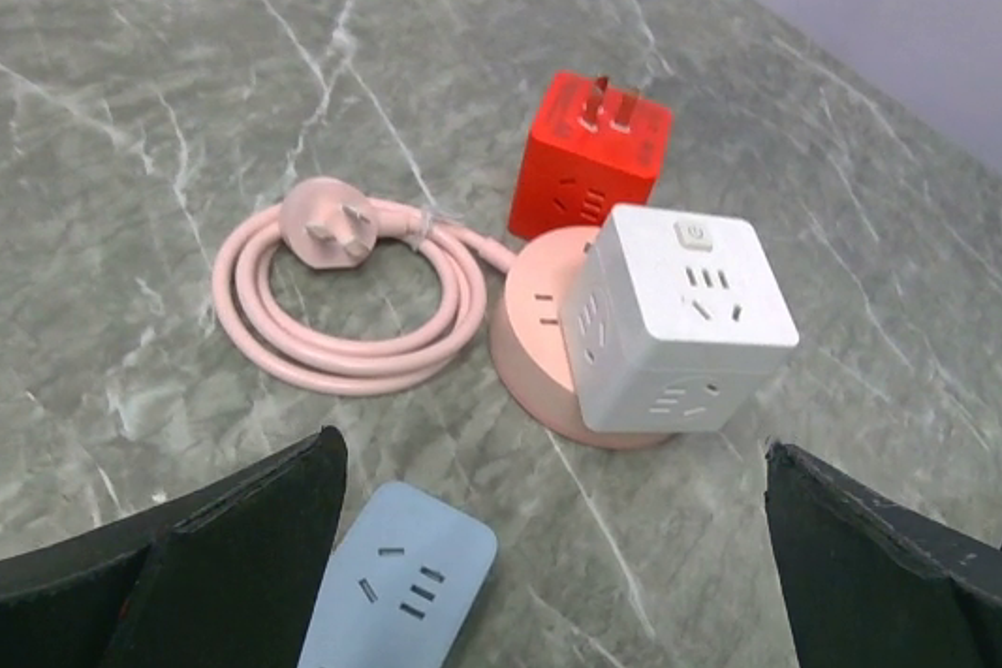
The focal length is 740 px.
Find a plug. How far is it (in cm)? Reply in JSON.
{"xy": [598, 138], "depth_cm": 32.6}
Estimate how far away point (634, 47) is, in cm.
50.6
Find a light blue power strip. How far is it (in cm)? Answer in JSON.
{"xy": [407, 571], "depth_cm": 22.2}
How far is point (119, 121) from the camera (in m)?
0.322
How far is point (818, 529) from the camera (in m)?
0.116
